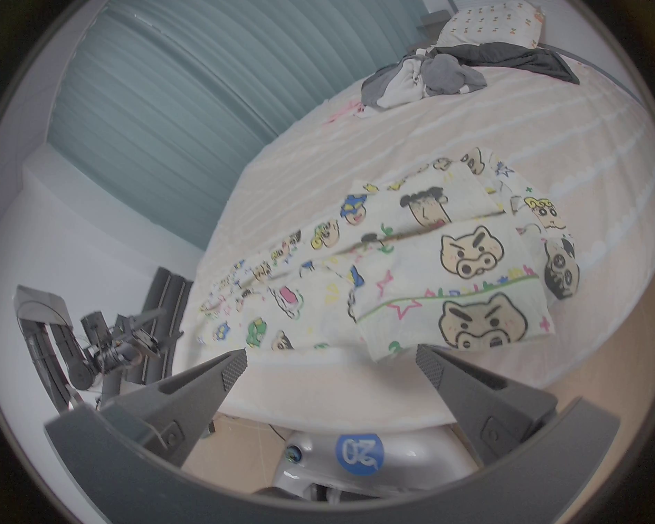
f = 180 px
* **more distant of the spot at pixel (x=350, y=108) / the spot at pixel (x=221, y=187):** the spot at pixel (x=221, y=187)
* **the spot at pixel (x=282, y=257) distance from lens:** 11.4 in
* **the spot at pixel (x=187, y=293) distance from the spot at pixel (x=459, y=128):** 91.9 in
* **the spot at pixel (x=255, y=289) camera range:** 10.7 in
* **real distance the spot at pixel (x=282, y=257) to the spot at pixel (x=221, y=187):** 68.0 in
